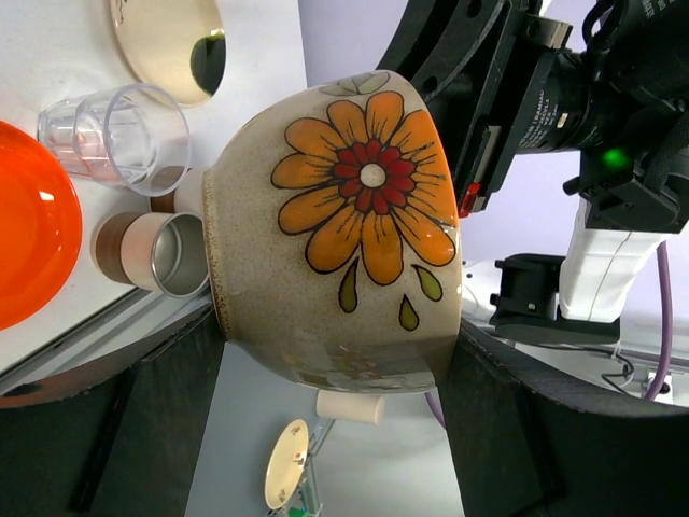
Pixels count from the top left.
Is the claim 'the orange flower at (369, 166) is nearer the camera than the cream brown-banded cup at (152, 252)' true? Yes.
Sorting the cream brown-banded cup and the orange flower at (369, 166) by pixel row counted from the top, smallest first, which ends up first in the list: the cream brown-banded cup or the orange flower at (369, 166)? The orange flower.
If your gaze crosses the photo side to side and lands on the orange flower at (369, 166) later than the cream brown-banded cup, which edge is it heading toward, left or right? Right.
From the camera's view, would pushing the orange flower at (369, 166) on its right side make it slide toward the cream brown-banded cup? Yes.
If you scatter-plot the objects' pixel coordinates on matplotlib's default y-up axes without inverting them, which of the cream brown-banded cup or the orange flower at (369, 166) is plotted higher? The cream brown-banded cup.
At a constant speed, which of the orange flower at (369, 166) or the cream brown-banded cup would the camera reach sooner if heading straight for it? The orange flower.
